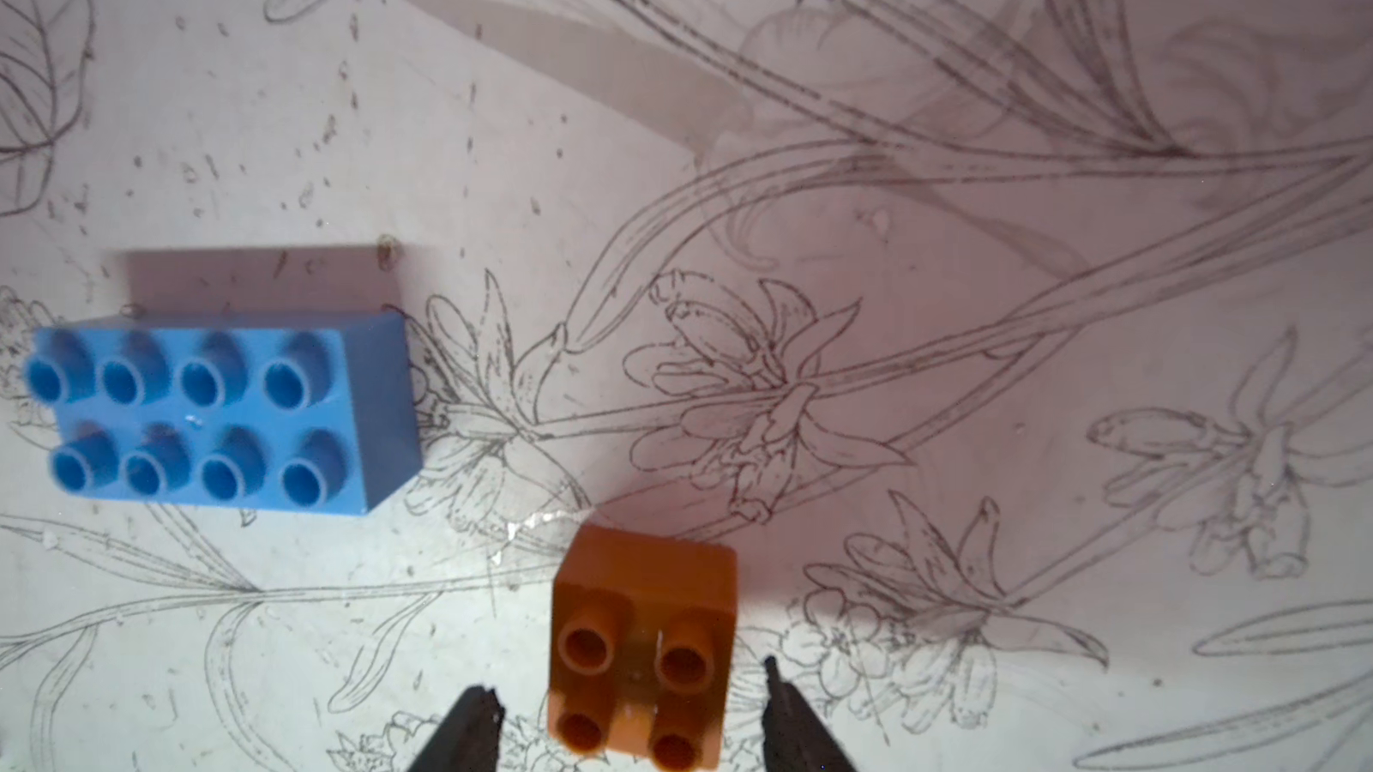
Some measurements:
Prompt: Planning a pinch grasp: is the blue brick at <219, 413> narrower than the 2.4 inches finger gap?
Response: yes

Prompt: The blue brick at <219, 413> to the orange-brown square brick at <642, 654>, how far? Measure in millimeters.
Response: 83 millimeters

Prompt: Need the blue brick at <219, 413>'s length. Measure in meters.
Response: 0.066 meters

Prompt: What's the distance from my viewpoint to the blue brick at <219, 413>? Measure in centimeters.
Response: 10.2 centimeters

